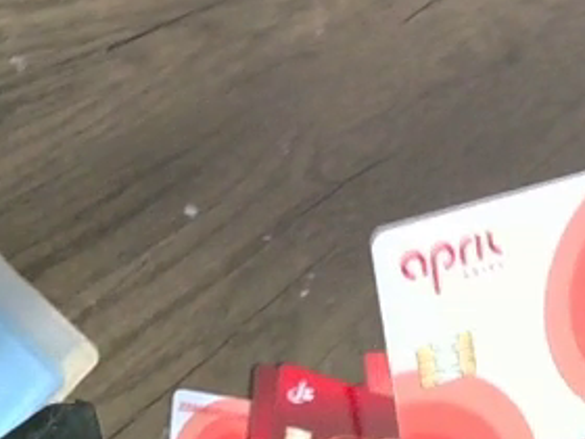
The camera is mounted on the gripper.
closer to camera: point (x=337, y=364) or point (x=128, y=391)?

point (x=128, y=391)

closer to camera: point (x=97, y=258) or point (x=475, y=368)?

point (x=475, y=368)

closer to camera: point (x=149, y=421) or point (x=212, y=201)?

point (x=149, y=421)

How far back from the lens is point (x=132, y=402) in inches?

~11.2 inches

